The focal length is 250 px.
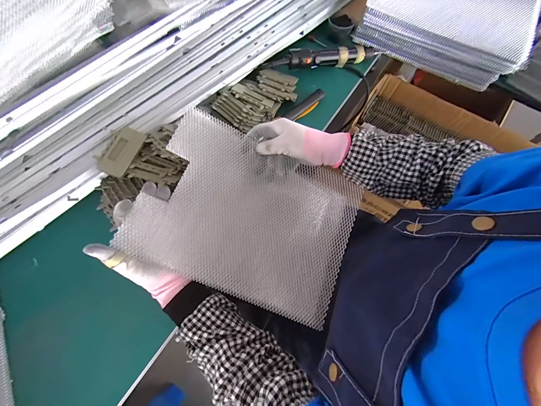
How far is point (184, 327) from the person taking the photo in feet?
1.164

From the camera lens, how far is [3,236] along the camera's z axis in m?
0.383

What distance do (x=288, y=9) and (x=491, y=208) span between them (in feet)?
1.892

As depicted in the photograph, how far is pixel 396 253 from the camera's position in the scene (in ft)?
0.929

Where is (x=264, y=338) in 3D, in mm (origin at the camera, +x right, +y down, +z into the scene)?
(-10, 202, 377)

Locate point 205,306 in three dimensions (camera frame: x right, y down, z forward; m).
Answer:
(-0.094, 0.150, 0.367)

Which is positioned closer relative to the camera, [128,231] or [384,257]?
[384,257]

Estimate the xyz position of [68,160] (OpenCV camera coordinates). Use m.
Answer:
(-0.335, -0.070, 0.419)

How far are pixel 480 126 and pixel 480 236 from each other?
0.692 meters

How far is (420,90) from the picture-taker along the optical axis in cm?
75.2

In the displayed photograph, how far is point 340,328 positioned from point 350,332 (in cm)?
1.8

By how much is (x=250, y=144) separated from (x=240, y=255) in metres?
0.191

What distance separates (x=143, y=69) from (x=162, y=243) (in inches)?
14.29

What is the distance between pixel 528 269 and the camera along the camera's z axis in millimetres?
180

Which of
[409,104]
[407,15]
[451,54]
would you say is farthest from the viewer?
[409,104]

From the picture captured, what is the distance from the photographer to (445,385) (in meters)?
0.175

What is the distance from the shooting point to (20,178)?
399 mm

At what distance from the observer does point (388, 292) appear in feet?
0.858

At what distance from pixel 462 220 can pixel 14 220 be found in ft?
1.946

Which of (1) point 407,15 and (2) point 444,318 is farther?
(1) point 407,15

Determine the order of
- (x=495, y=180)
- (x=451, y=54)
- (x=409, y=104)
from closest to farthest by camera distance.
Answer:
(x=495, y=180)
(x=451, y=54)
(x=409, y=104)

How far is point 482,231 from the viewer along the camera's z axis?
0.226 m

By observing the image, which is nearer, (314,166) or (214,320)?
(214,320)
